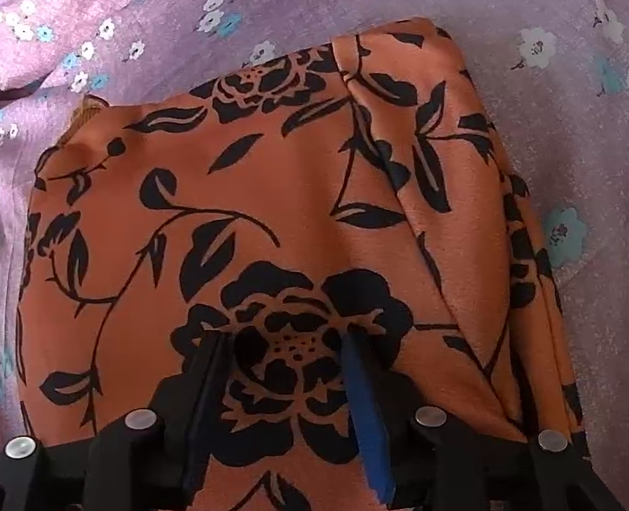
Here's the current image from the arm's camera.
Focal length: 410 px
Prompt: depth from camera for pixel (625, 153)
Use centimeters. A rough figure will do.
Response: 13cm

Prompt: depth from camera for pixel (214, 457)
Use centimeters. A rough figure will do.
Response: 11cm

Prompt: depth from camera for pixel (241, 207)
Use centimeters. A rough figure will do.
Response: 13cm

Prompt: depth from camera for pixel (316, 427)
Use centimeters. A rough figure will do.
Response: 10cm

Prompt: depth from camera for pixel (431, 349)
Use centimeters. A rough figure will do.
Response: 10cm

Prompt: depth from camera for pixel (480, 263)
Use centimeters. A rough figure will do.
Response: 10cm

